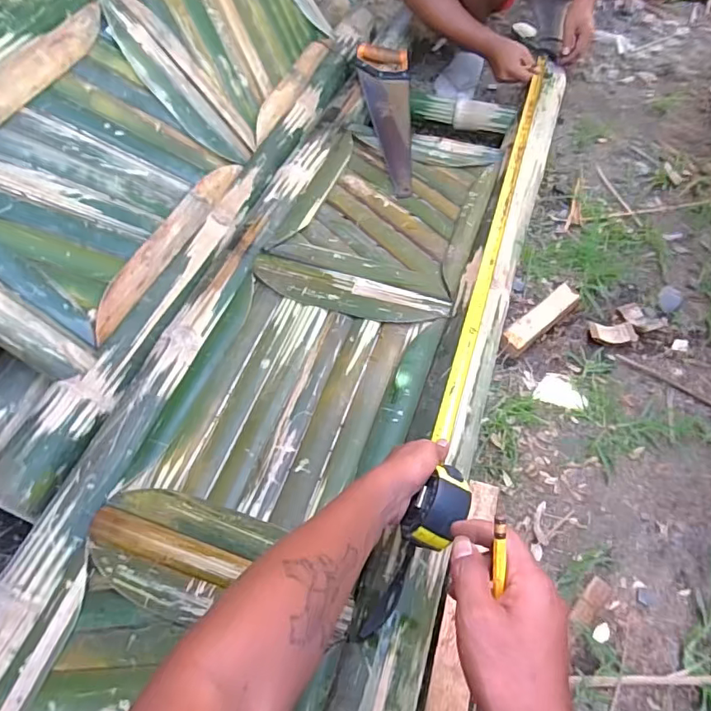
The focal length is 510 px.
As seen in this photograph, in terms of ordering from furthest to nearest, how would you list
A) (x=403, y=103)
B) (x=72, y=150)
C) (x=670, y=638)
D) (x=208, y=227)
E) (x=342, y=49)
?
(x=342, y=49)
(x=403, y=103)
(x=208, y=227)
(x=72, y=150)
(x=670, y=638)

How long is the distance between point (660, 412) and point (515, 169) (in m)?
0.489

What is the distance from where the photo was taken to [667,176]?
115.3 cm

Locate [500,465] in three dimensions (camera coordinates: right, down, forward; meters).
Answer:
(0.218, 0.166, 0.764)

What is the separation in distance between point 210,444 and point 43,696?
0.329 metres

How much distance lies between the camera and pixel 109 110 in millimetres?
859

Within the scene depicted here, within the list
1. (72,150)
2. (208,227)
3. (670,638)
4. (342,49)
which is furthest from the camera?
(342,49)

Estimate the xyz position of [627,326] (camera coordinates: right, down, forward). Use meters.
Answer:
(0.492, -0.053, 0.917)

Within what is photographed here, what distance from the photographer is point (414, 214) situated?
974 mm

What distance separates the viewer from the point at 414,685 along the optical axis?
1.792 ft

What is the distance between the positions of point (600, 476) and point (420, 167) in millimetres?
676

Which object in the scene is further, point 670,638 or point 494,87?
point 494,87

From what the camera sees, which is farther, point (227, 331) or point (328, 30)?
point (328, 30)

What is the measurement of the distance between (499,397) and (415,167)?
1.683ft

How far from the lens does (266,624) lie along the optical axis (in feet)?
0.949

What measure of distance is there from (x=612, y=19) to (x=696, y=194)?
906 millimetres

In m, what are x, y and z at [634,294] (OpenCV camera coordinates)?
(0.540, -0.119, 0.979)

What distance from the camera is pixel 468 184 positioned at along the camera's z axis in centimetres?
100.6

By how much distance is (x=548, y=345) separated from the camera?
0.916 m

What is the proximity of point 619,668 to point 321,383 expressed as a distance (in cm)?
52.4

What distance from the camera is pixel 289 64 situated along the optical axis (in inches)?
46.91

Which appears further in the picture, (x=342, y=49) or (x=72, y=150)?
(x=342, y=49)

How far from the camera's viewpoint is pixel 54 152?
0.786m
